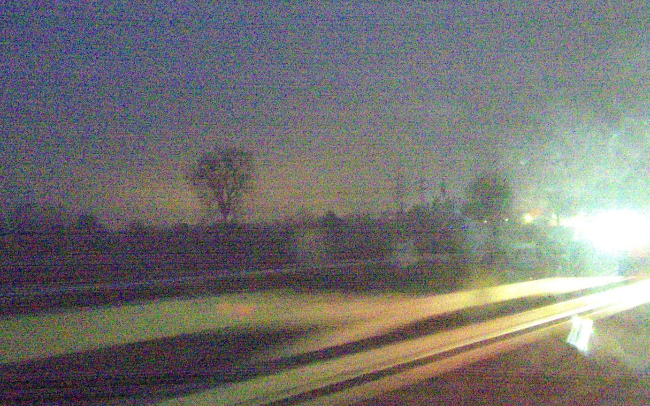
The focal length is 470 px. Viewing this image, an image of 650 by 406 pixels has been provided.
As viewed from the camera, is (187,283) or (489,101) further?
(187,283)

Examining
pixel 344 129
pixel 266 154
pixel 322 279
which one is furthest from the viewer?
pixel 322 279

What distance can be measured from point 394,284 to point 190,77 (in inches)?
338

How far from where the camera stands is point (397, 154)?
2.46 m

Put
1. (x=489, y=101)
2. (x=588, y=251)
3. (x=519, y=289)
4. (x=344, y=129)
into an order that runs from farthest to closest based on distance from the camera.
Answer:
(x=588, y=251), (x=519, y=289), (x=489, y=101), (x=344, y=129)

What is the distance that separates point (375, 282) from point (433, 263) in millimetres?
2700

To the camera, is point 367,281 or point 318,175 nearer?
point 318,175

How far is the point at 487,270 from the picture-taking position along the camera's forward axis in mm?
11667

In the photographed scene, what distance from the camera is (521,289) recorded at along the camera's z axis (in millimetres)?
10763

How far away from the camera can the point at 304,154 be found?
2.07 m

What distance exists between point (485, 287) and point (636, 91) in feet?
29.1

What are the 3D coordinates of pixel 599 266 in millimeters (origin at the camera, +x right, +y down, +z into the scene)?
(9110, 2012, 14944)

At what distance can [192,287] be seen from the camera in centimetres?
786

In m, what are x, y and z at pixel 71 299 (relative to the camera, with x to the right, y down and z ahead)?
(-3.57, 1.31, 6.76)

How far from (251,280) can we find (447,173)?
6.79 metres

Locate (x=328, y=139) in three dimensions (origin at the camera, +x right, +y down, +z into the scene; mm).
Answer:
(20, -270, 2079)

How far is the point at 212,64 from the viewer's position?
4.82ft

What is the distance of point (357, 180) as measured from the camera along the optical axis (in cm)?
259

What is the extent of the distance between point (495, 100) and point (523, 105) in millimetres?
213

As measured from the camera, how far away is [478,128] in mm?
2462

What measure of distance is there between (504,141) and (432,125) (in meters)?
0.39

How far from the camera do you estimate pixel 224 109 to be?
1711 millimetres

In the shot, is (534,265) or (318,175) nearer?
(318,175)
